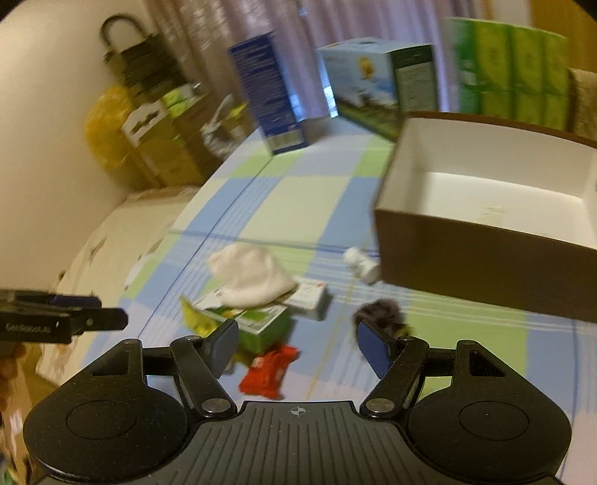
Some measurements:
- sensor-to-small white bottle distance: 13.0 inches.
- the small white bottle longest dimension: 2.1 inches.
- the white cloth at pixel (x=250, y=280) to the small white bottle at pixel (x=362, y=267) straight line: 5.2 inches.
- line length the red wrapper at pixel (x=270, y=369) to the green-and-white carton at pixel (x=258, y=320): 2.1 inches.
